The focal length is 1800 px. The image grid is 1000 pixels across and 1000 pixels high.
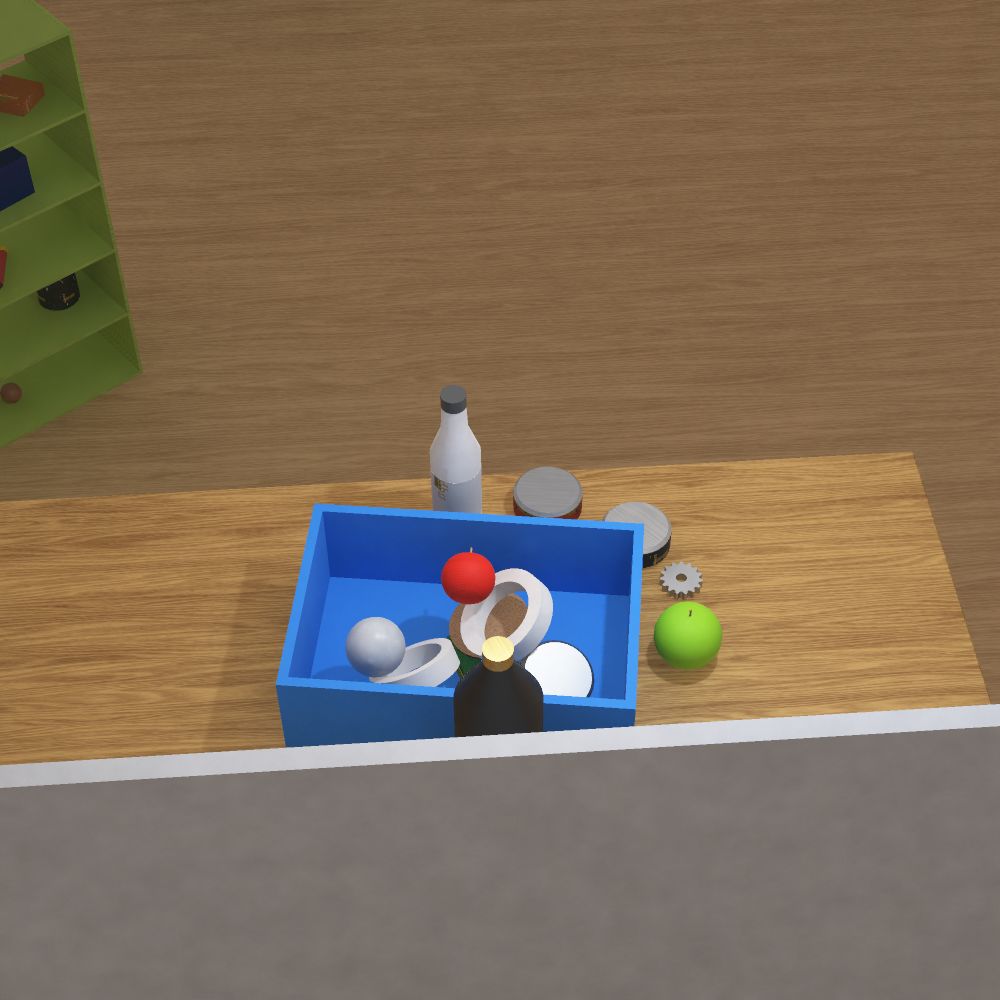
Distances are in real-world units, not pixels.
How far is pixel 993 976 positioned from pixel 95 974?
0.804 metres

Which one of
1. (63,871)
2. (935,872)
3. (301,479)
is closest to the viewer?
(63,871)

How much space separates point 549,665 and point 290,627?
287 millimetres

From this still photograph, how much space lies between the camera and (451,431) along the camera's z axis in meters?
2.061

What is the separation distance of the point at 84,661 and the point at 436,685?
423mm

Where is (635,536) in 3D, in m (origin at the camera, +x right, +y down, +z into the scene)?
(0.153, 0.041, 2.039)

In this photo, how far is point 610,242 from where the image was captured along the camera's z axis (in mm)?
4004

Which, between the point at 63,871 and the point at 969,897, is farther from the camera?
the point at 969,897

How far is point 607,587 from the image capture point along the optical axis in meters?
2.124

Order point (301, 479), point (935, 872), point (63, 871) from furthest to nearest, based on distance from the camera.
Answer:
point (301, 479), point (935, 872), point (63, 871)

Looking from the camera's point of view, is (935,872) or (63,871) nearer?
(63,871)

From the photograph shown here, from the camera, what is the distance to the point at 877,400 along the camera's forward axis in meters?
3.661

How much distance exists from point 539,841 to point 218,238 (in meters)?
2.815

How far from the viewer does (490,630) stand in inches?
80.51

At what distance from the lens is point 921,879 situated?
4.948 feet

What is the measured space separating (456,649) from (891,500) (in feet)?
1.948

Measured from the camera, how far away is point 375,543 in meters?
2.102

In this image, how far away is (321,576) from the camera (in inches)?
82.25

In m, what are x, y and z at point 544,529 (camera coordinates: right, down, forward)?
(0.051, 0.034, 2.057)

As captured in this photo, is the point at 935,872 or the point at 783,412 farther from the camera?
the point at 783,412

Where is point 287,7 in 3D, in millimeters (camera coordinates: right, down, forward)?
(-549, -1272, 4650)

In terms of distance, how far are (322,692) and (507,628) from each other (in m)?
0.247

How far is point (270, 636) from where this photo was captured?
82.58 inches
